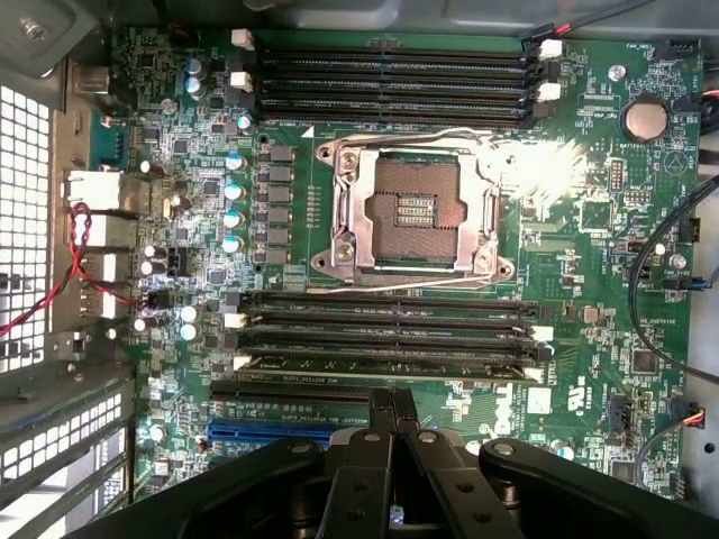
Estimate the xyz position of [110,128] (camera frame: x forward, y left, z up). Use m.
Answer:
(0.223, 0.126, 0.074)

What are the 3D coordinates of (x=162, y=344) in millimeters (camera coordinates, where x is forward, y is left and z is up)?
(230, 103, -36)

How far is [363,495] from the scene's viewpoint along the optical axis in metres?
0.08

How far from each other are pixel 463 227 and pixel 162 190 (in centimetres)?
15.5

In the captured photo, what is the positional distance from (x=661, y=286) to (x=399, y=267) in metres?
0.13

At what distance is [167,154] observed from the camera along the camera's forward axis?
22.8 centimetres

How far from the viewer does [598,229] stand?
22.2cm

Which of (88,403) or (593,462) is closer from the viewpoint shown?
(88,403)

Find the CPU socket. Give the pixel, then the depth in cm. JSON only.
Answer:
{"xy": [416, 213], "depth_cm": 22.3}

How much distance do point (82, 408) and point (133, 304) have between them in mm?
57

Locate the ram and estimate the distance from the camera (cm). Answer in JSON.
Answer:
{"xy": [382, 366], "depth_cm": 22.4}

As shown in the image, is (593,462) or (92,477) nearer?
(92,477)

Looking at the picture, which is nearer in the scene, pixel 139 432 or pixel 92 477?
pixel 92 477

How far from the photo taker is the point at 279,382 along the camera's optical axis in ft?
0.75

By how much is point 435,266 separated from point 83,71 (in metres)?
0.19

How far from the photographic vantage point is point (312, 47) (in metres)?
0.22

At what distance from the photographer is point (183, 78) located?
22.7cm

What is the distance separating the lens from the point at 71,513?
18.6cm

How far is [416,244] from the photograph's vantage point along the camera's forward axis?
0.22 m
